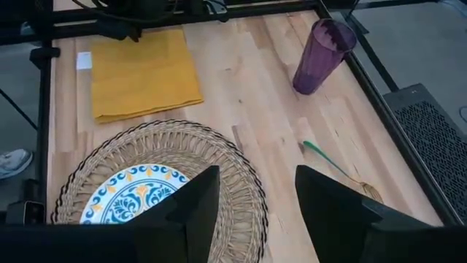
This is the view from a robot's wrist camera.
How far is the plate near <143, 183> from the end effector fingertips?

37.6 cm

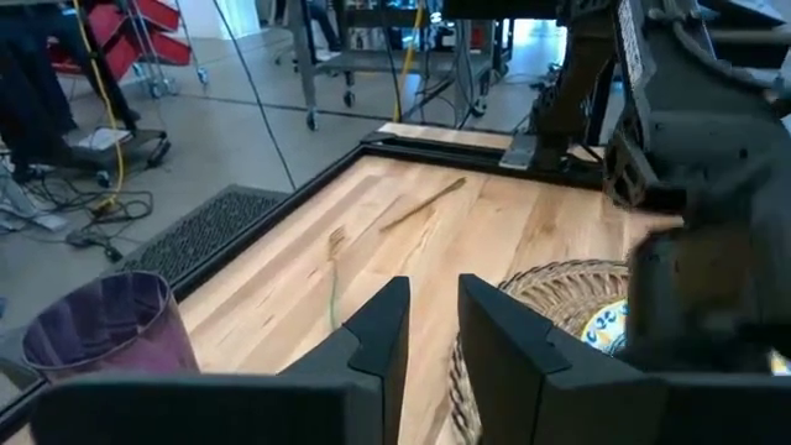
How far is the plate near <606, 328> from the end effector fingertips?

37.2 cm

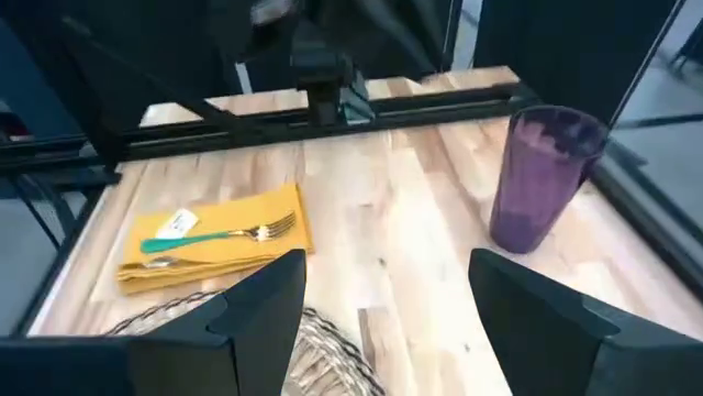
How far is the gold fork near <269, 231> from the end effector fingertips?

37.1 cm

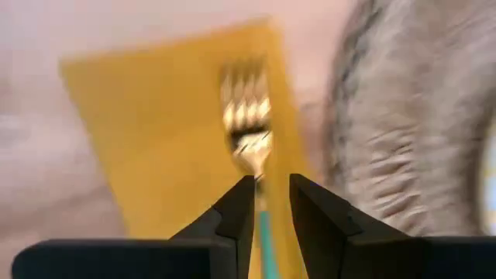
How far is the fork from the end effector fingertips?

7.3 cm

